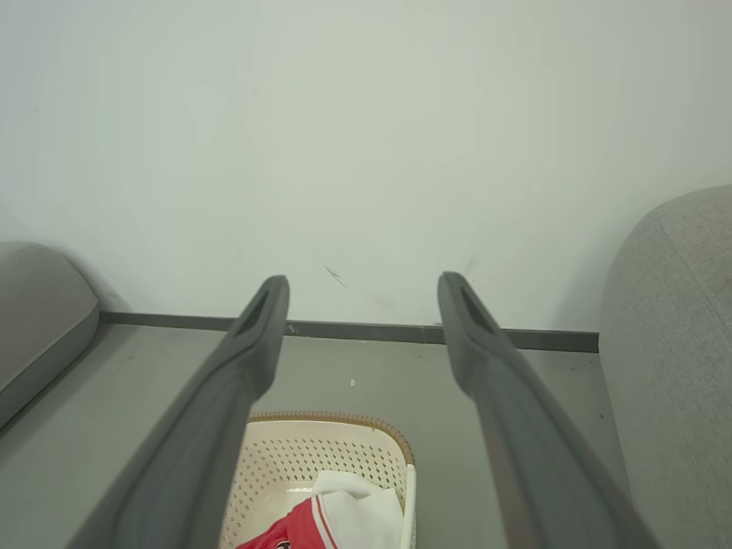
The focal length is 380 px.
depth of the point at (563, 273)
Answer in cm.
Approximately 59.3 cm.
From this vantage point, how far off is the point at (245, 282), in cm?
Approximately 82.7 cm.
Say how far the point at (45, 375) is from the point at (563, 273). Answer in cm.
Approximately 115.3 cm.
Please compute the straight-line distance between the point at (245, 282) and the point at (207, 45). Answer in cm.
Approximately 46.0 cm.
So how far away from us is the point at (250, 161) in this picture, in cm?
Approximately 63.5 cm.
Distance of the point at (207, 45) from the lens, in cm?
Approximately 53.6 cm.
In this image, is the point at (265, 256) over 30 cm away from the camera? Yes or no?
Yes.
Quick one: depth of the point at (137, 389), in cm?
Approximately 85.1 cm.
